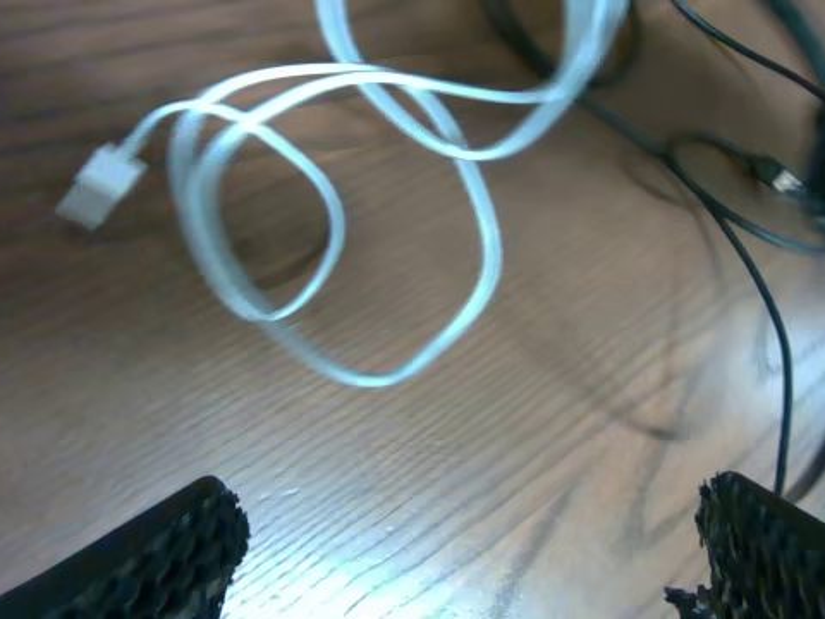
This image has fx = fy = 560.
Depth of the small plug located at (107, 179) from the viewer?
186 mm from the camera.
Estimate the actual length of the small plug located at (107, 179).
It comes to about 28 mm.
